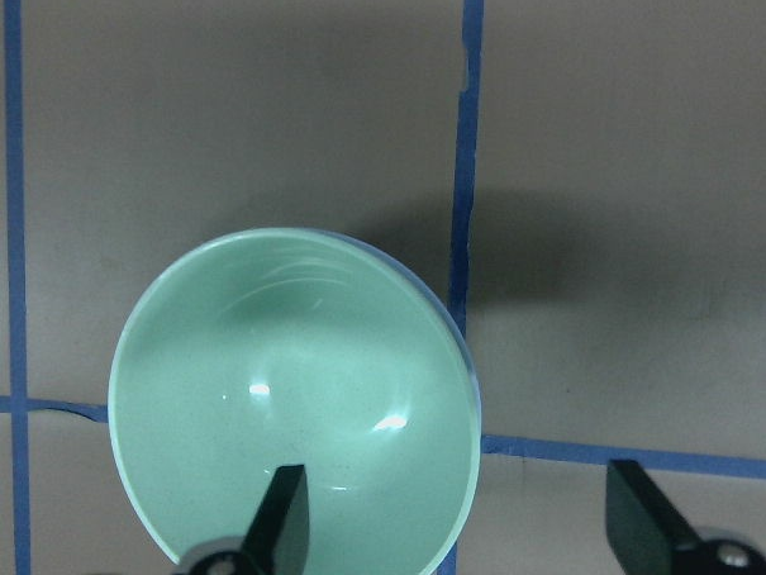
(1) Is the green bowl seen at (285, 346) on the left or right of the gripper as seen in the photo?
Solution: Left.
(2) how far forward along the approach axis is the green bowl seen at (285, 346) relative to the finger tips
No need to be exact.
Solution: Approx. 14 centimetres.
